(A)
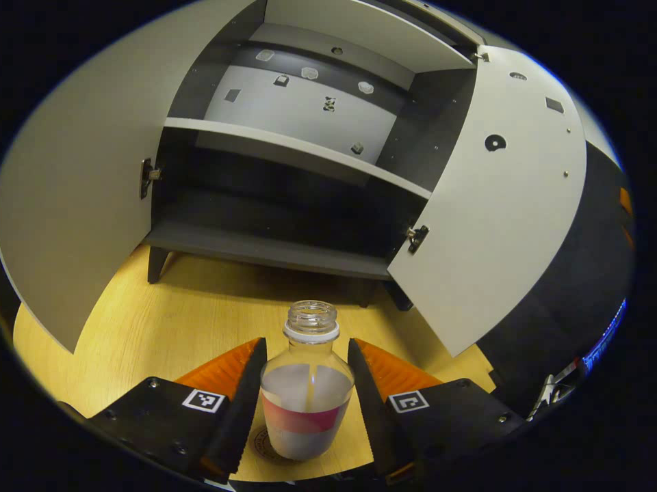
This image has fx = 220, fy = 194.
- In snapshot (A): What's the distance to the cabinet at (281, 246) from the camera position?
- about 14.3 inches
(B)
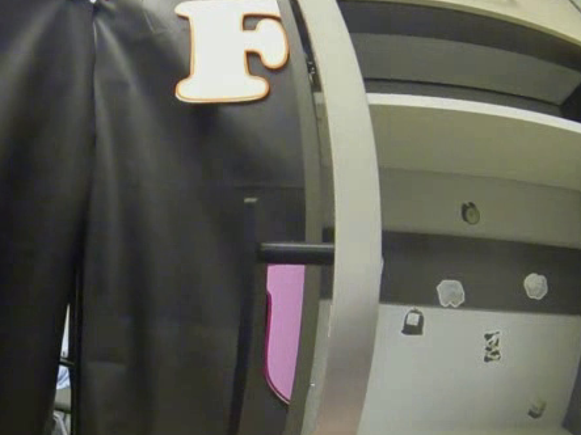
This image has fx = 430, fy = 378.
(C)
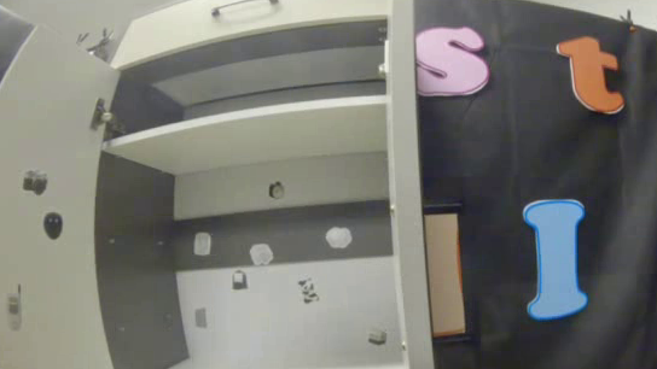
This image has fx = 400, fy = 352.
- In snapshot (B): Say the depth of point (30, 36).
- about 24.3 inches
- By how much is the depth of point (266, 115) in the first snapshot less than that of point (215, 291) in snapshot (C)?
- 15.2 inches
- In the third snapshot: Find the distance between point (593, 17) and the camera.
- about 32.0 inches
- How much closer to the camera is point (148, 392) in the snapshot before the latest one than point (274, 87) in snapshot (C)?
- 5.9 inches
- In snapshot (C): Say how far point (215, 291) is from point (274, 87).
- about 20.7 inches
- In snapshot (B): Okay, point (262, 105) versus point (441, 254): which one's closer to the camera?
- point (441, 254)
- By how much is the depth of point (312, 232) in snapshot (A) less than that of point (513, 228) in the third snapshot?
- 13.6 inches
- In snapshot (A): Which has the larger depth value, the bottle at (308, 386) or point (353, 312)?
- point (353, 312)
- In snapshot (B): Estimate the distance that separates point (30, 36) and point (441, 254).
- about 32.3 inches
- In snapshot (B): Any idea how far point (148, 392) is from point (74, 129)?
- about 24.5 inches
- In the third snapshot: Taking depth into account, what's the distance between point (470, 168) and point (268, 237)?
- about 18.9 inches
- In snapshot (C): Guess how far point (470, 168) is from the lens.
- about 32.9 inches
